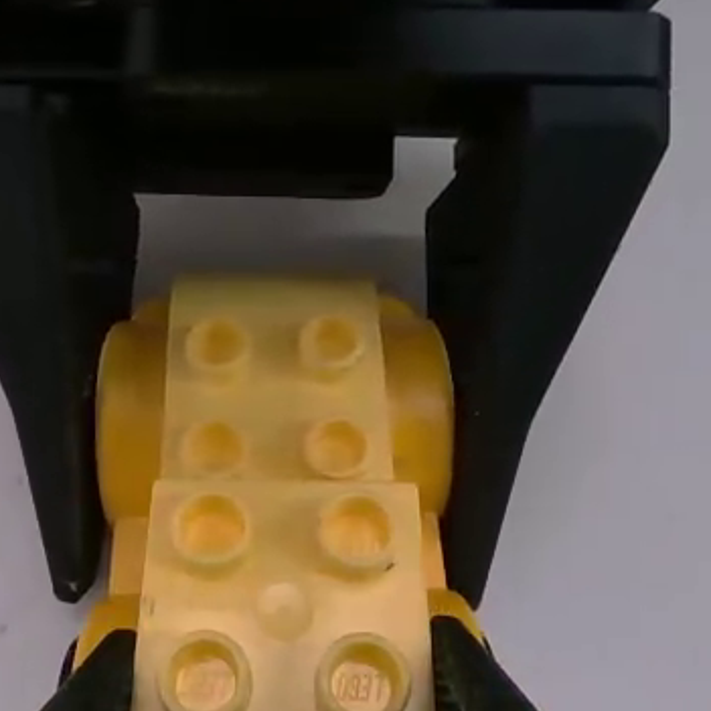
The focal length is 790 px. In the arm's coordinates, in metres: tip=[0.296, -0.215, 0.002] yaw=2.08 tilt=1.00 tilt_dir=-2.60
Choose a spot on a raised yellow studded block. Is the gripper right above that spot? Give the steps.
Raised yellow studded block: at (284, 588)
Where the gripper would land: (282, 669)
Gap right in the picture ≈ 0.000 m
Gap up in the picture ≈ 0.006 m
Picture right, in the arm's axes = (cos(yaw), sin(yaw)) = (cos(2.08), sin(2.08)) = (-0.487, 0.873)
Picture up, in the arm's axes = (-sin(yaw), cos(yaw)) = (-0.873, -0.487)
Move = gap right * picture right + gap up * picture up = 0.000 * (-0.487, 0.873) + 0.006 * (-0.873, -0.487) = (-0.005, -0.003) m
Target = tip + move = (0.296, -0.215) + (-0.005, -0.003) = (0.291, -0.218) m
Length of the move = sqrt((-0.005)^2 + (-0.003)^2) = 0.006 m
Lined up (within 0.02 m)? 0.006 < 0.02, so yes
